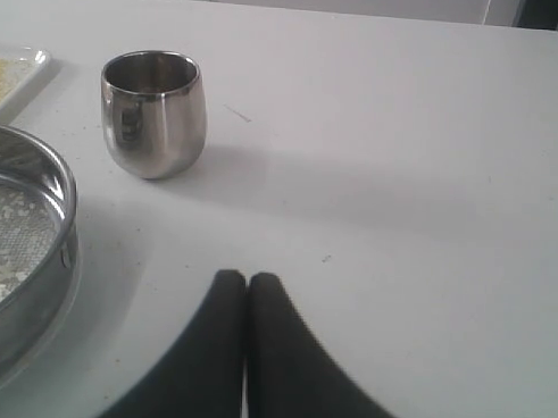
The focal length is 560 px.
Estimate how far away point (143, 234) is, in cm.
38.4
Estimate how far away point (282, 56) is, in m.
0.622
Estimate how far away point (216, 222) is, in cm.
39.7
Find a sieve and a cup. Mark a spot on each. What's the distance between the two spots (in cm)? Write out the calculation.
Sieve: at (34, 289), depth ~ 28.8 cm
Cup: at (155, 116), depth ~ 38.3 cm
Gap in the image plane ~ 10.6 cm
Depth gap = 38.3 - 28.8 = 9.5 cm
Distance = sqrt(gap in the image plane**2 + depth gap**2) = sqrt(10.6**2 + 9.5**2) = 14.2 cm
